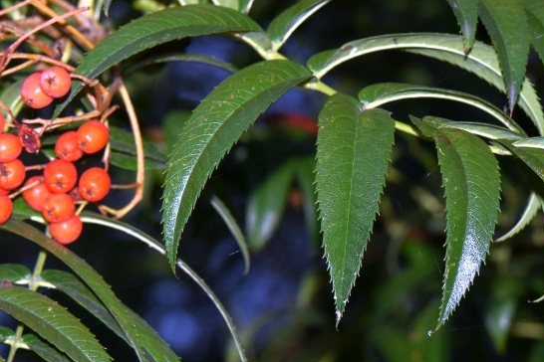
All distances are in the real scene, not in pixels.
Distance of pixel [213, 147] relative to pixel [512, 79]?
85 mm

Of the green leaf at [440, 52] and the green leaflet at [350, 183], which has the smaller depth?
the green leaflet

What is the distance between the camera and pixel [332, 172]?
263 mm

